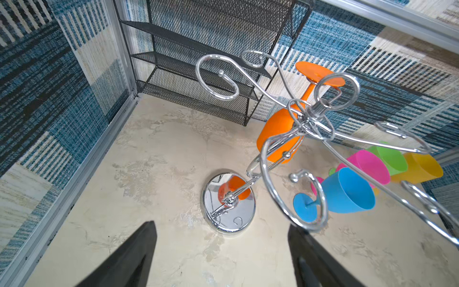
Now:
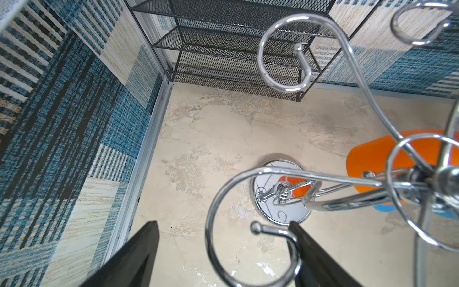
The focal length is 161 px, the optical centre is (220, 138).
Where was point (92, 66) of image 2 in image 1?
[65, 56]
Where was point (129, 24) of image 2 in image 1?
[110, 38]
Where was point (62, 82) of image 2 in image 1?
[29, 57]
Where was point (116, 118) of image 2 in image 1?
[71, 112]
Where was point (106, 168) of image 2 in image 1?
[42, 161]
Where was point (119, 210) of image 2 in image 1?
[39, 221]
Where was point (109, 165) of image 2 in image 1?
[47, 159]
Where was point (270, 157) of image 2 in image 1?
[220, 171]
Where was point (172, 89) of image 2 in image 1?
[137, 104]
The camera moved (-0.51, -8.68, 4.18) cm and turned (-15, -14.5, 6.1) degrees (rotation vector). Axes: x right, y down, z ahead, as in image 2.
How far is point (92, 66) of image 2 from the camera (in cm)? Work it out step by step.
In image 1: (65, 56)
Lens distortion: small, but non-square pixels can throw off triangulation
Depth by eye ≈ 31.1 cm
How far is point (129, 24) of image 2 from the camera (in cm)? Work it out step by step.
In image 1: (110, 38)
Lens distortion: small, but non-square pixels can throw off triangulation
Depth by eye ≈ 38.7 cm
